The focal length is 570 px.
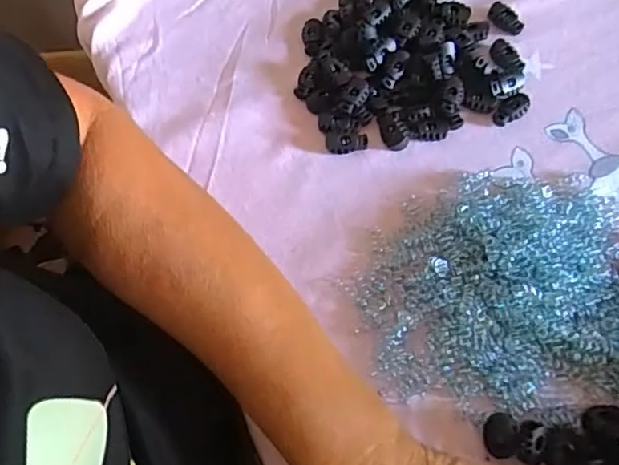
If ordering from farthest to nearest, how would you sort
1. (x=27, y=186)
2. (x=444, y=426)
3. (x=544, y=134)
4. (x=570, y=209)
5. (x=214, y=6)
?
(x=214, y=6) → (x=544, y=134) → (x=570, y=209) → (x=444, y=426) → (x=27, y=186)

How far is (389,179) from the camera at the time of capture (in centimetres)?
38.2

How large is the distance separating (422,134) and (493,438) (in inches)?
7.78

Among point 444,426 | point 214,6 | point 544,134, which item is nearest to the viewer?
point 444,426

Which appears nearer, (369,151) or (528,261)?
(528,261)

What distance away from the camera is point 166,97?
41.5cm

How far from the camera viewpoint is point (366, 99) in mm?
393

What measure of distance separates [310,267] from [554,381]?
0.154 m

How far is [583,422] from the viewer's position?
0.310m

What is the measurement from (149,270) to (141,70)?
0.211 metres

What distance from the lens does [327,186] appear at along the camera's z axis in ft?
1.251

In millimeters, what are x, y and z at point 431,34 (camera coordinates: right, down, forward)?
(87, -141, 408)

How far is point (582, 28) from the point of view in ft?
1.412

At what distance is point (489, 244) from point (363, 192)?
8.8cm

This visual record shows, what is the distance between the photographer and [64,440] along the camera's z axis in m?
0.218

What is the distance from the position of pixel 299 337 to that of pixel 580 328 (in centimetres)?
16.6

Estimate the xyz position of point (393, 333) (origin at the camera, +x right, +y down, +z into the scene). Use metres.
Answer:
(0.049, 0.058, 0.331)

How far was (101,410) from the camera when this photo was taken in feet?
0.798

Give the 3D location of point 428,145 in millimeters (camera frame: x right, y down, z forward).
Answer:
(81, -59, 390)

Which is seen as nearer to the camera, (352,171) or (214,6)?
(352,171)

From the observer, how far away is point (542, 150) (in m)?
0.388

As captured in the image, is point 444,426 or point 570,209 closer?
point 444,426

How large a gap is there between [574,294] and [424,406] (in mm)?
108
